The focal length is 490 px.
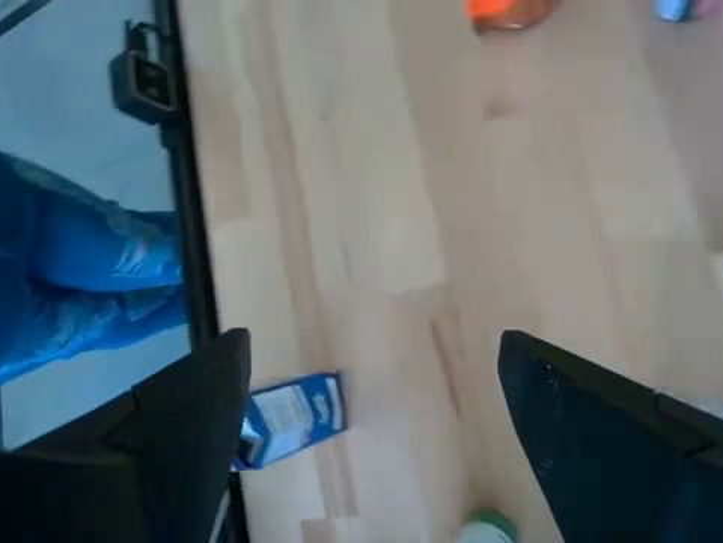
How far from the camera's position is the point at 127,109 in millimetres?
386

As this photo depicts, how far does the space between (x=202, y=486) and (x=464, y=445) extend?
263 millimetres

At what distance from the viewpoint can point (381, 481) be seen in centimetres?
33.0

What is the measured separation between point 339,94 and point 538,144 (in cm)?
15.0

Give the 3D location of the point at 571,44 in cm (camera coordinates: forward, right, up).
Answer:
(31.0, 13.1, 14.2)

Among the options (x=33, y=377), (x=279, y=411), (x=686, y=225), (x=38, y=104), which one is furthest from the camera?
(x=38, y=104)

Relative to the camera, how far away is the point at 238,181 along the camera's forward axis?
1.303 feet

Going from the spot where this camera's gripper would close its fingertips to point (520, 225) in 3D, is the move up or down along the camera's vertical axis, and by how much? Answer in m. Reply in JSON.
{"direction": "up", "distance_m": 0.047}

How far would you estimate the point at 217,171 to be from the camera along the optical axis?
16.01 inches

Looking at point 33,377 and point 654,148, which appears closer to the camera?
point 654,148

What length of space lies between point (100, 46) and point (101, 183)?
0.524 metres

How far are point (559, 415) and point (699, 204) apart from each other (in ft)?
0.831

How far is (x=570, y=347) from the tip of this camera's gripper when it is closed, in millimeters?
222

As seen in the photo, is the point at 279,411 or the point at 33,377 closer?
the point at 279,411

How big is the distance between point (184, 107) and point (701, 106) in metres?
0.379

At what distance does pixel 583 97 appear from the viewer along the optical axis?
1.000ft

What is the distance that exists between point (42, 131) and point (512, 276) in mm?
2060

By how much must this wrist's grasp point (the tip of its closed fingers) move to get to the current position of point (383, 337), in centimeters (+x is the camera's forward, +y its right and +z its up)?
(22.9, 1.0, -2.7)

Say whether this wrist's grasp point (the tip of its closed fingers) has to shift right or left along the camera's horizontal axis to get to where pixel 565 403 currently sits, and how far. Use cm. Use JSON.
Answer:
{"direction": "right", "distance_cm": 3.0}

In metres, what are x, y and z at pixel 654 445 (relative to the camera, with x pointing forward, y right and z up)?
(0.064, 0.037, -0.022)

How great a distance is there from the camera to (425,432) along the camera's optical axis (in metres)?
0.322

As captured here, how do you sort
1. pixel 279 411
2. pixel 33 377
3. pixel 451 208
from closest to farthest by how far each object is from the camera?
pixel 279 411
pixel 451 208
pixel 33 377

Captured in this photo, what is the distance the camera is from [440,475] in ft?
1.038

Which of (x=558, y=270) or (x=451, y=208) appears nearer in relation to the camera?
(x=558, y=270)

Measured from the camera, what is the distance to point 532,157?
0.313 metres

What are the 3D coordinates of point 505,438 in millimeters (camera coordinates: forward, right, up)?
(304, 87, -102)

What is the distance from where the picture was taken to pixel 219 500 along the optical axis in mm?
86
